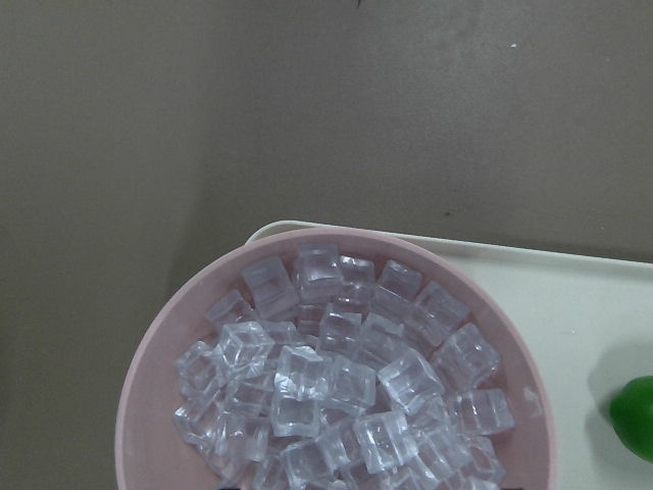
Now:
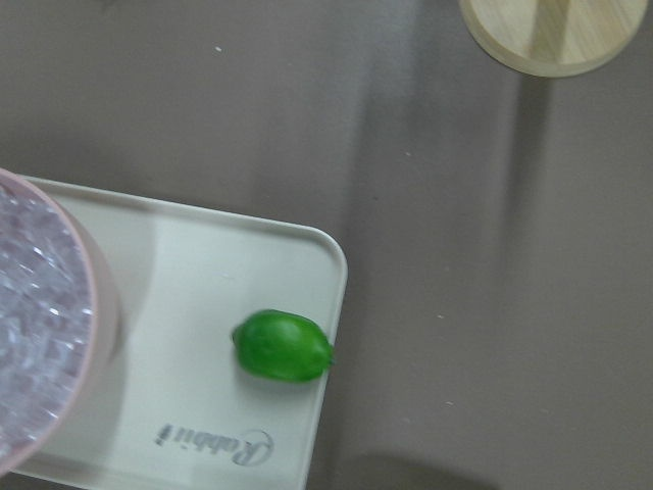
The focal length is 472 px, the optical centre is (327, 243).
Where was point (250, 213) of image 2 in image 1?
[582, 250]
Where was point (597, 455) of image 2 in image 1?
out of view
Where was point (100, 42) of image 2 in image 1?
[365, 48]
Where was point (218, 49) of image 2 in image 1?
[515, 46]
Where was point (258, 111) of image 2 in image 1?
[577, 123]
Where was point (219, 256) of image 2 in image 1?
[551, 306]
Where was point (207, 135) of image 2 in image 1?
[516, 156]
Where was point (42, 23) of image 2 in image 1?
[289, 30]
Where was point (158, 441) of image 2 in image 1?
out of view
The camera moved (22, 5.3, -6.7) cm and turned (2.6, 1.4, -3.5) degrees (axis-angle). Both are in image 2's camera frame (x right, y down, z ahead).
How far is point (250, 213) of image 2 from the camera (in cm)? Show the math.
Match in image 1: (582, 250)
Lens distortion: small
Corrected for the turn = (582, 250) rotated by (-2.6, -1.4, 3.5) degrees = (566, 286)
Parallax in x = 566 - 250 = 316 px
Pixels from centre = 566 - 327 = 239 px
Depth = (focal length * move right - pixels from centre * move ahead) / parallax = (472 * 22 - 239 * (-6.7)) / 316 = (10384 - (-1601.3)) / 316 = 11985.3 / 316 = 37.9 cm
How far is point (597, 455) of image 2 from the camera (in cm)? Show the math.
Match in image 1: out of view, so can't triangulate
Estimated depth: about 34.6 cm
